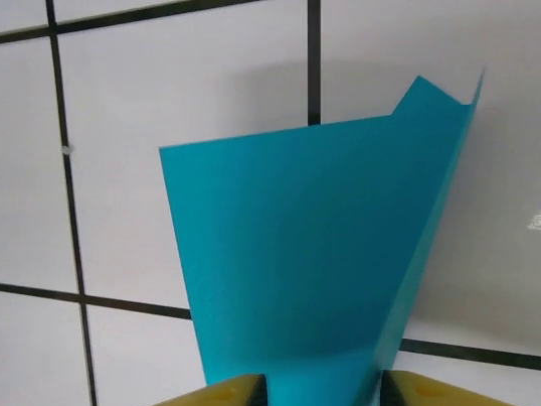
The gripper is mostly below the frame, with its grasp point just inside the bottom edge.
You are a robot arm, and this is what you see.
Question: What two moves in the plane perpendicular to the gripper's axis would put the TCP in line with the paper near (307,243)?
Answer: left by 0.004 metres; up by 0.029 metres

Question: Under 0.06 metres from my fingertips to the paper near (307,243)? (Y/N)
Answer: Y

